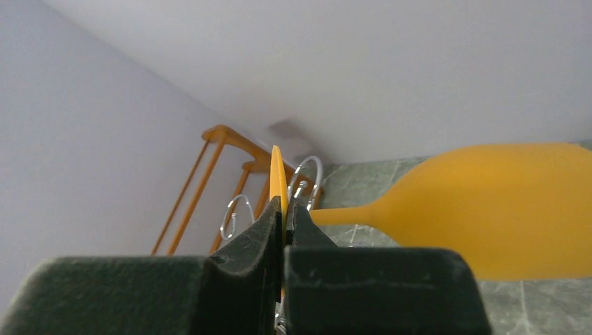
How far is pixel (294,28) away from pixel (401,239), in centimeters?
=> My estimate is 36cm.
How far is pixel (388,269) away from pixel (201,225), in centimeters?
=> My estimate is 74cm.
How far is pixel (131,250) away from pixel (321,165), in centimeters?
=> My estimate is 48cm.
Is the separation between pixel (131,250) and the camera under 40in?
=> yep
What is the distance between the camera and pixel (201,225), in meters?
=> Approximately 0.71m.
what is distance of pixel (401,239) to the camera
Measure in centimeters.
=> Maybe 15cm.
